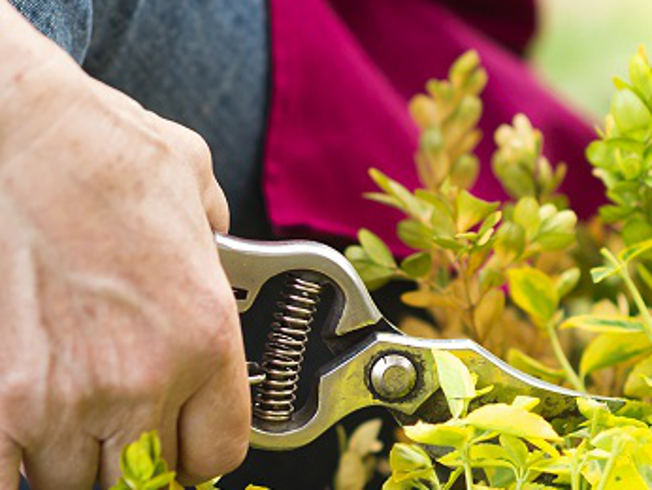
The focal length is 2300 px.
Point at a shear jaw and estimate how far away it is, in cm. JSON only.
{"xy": [407, 385], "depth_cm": 63.8}
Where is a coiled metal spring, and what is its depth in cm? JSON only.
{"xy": [287, 351], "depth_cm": 63.5}
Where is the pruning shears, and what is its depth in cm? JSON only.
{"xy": [302, 355], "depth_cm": 63.7}
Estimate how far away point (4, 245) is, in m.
0.568
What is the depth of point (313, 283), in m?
0.634
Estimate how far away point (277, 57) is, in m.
0.785
